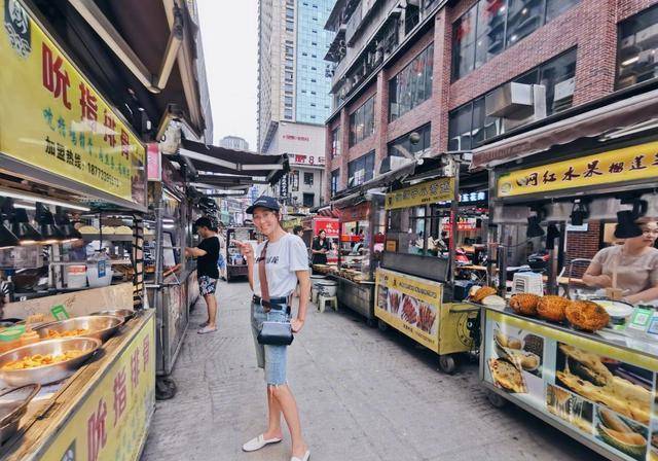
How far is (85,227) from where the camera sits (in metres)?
6.19

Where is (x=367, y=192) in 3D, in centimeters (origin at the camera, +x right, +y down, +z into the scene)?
(85, -82, 675)

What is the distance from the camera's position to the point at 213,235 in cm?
614

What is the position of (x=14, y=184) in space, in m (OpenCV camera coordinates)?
(-2.09, -0.30, 2.05)

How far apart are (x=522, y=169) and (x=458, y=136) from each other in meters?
11.0

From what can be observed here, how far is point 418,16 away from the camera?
17.0m

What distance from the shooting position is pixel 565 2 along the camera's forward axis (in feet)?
30.0

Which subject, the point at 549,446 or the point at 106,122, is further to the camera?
the point at 549,446

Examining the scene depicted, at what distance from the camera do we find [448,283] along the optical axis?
4465 millimetres

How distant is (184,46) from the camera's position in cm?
202

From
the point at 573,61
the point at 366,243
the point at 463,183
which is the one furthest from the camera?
the point at 573,61

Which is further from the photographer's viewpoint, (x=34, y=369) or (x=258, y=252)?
(x=258, y=252)

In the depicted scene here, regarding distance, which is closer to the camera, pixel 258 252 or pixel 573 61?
pixel 258 252

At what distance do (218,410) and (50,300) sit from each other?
1.96 metres

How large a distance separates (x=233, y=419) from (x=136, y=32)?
350 centimetres

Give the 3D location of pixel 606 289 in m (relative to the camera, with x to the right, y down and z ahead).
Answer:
(3.47, 0.74, 3.85)

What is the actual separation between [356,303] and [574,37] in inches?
384

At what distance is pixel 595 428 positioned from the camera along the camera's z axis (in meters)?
2.53

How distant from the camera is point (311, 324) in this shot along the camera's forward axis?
656 cm

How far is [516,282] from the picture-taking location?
399 cm

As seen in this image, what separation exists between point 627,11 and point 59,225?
1263 cm

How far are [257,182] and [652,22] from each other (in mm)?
10123

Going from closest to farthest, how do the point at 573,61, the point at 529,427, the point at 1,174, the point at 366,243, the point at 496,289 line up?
1. the point at 1,174
2. the point at 529,427
3. the point at 496,289
4. the point at 366,243
5. the point at 573,61
